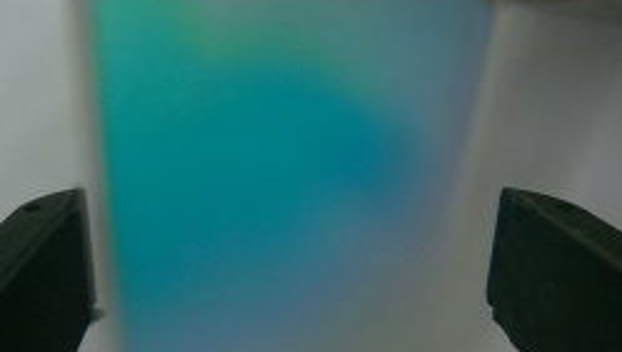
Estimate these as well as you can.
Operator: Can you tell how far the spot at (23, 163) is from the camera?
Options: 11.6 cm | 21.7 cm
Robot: 21.7 cm
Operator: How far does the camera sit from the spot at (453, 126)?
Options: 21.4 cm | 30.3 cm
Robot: 21.4 cm
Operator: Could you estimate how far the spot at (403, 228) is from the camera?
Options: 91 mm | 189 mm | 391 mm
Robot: 189 mm
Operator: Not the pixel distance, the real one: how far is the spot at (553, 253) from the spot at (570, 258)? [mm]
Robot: 4 mm
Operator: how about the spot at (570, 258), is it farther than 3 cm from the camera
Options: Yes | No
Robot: Yes
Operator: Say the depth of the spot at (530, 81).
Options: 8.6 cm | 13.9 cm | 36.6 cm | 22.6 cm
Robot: 22.6 cm
